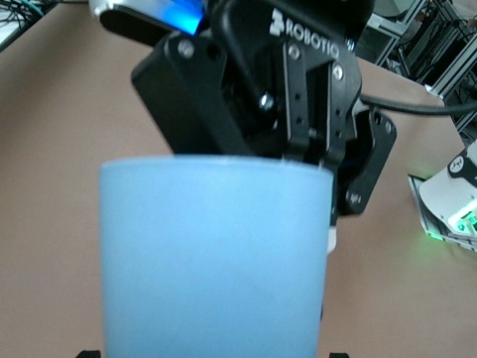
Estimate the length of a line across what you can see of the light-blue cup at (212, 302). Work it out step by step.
Actual size ≈ 7.9 cm
Opposite edges: (103, 302), (321, 302)
Apparent size = 321 − 103 = 218 px
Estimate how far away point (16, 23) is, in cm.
76.8
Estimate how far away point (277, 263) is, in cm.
12.5
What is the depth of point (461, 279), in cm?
77.5
